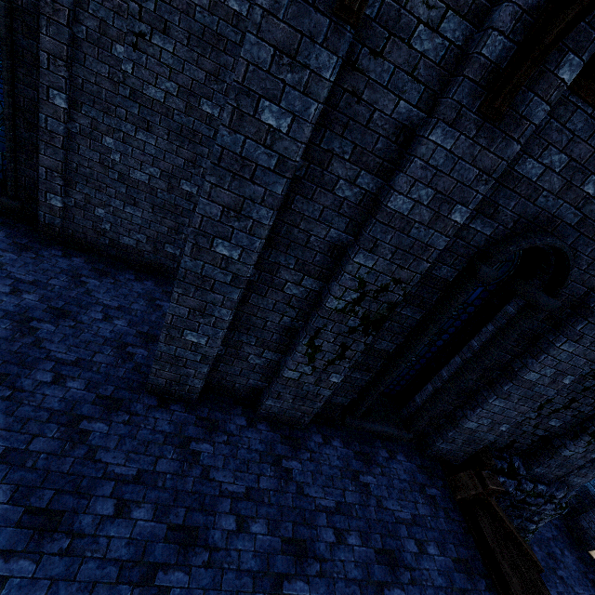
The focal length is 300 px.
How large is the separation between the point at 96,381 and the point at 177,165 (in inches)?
168

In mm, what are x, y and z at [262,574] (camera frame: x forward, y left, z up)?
(3648, 428, -3392)

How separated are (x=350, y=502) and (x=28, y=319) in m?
6.13

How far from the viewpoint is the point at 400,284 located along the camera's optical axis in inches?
155

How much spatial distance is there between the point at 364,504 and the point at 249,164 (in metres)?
5.40

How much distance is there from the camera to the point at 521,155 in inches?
134

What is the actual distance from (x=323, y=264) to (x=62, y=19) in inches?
225

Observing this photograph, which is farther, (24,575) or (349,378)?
(349,378)

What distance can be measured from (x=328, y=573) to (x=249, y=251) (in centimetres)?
435

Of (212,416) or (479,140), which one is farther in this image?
(212,416)

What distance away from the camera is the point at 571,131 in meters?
3.30

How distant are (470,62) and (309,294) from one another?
299cm

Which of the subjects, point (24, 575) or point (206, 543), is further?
point (206, 543)

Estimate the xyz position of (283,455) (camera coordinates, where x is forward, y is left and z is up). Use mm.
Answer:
(5004, 242, -2651)

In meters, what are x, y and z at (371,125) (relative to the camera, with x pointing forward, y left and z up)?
(3.18, -0.79, 1.83)

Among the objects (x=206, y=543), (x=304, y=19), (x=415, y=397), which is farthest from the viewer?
(x=415, y=397)

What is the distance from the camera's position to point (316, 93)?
108 inches

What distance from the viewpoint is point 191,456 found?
4.35 meters

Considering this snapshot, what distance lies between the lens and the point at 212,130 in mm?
5719

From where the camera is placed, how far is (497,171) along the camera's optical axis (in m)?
3.22

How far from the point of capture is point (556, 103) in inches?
124

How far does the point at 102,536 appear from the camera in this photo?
3.30m

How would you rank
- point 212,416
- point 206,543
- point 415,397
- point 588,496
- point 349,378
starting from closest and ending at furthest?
point 206,543 → point 212,416 → point 349,378 → point 415,397 → point 588,496
